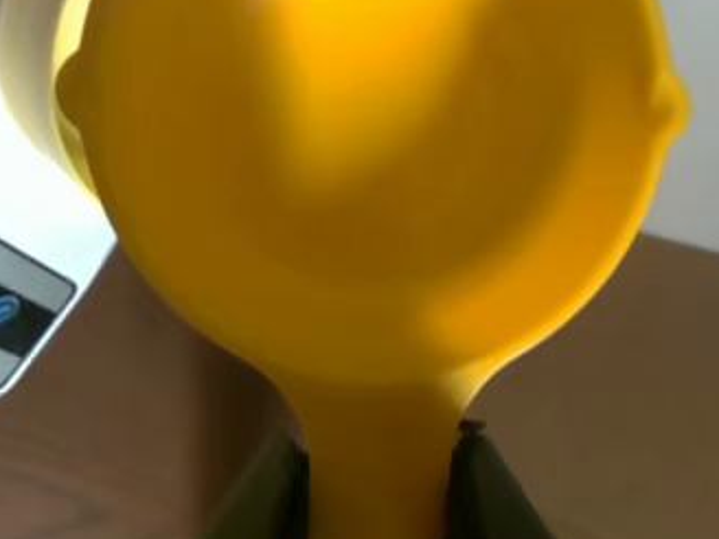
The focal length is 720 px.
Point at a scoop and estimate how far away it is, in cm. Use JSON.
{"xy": [382, 161], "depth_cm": 10.1}
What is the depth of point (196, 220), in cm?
9.1
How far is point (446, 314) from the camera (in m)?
0.091
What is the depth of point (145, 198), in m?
0.087
